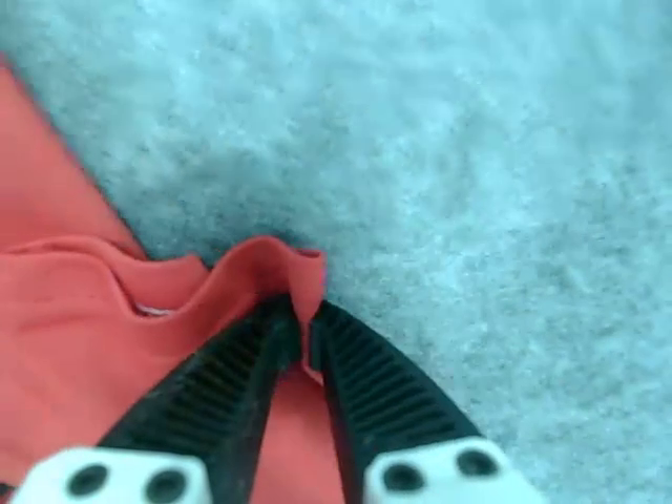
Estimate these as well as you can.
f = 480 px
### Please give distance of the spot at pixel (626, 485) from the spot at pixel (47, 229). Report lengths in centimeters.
Roughly 20.2 centimeters

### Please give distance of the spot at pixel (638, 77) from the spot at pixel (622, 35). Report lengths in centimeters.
Roughly 1.0 centimeters

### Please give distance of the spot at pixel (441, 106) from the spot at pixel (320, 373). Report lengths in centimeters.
Roughly 7.4 centimeters

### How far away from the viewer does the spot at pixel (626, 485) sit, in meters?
Roughly 0.168 meters

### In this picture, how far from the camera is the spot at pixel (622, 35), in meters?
Roughly 0.101 meters

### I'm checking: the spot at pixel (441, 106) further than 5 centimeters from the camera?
Yes

